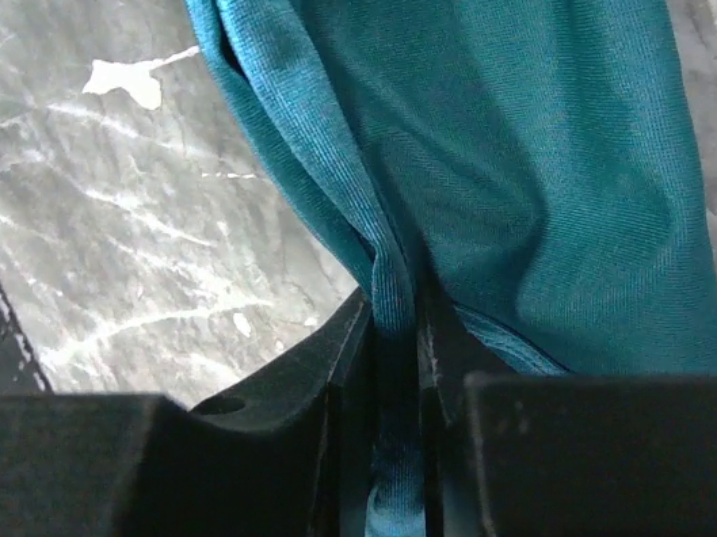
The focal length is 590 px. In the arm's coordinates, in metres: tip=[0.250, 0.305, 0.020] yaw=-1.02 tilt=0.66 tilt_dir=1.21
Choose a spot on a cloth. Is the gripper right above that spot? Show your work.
Cloth: at (438, 44)
Where the gripper would land: (415, 284)
Offset right in the picture ≈ 0.009 m
Offset up in the picture ≈ 0.062 m
Picture right, in the arm's axes = (cos(yaw), sin(yaw)) = (cos(-1.02), sin(-1.02)) = (0.523, -0.852)
Picture up, in the arm's axes = (-sin(yaw), cos(yaw)) = (0.852, 0.523)
Move = offset right × picture right + offset up × picture up = 0.009 × (0.523, -0.852) + 0.062 × (0.852, 0.523) = (0.058, 0.025) m
Goal = tip + move = (0.250, 0.305) + (0.058, 0.025) = (0.308, 0.330) m
Length of the move = √(0.058² + 0.025²) = 0.063 m
Lined up (within 0.02 m)? 0.063 ≥ 0.02, so no
